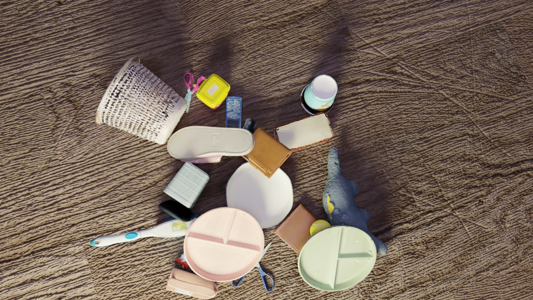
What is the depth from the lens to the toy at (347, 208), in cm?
113.6
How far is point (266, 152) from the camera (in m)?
1.11
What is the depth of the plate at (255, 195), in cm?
115.3
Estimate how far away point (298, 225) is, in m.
1.14
